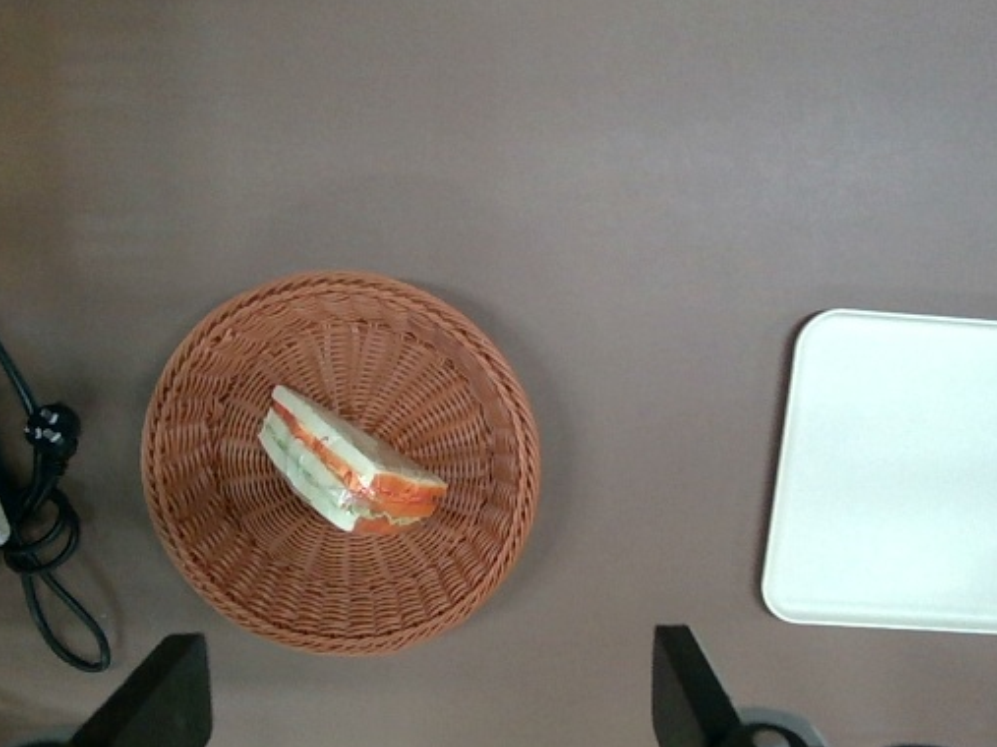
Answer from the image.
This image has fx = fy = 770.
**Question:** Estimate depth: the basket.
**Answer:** The basket sits 59.2 centimeters from the camera.

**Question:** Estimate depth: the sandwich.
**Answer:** The sandwich sits 50.4 centimeters from the camera.

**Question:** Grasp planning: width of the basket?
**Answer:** The width across the basket works out to 29.4 centimeters.

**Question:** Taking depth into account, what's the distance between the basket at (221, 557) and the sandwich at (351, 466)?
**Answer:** The straight-line distance between the basket and the sandwich is 17.1 centimeters.

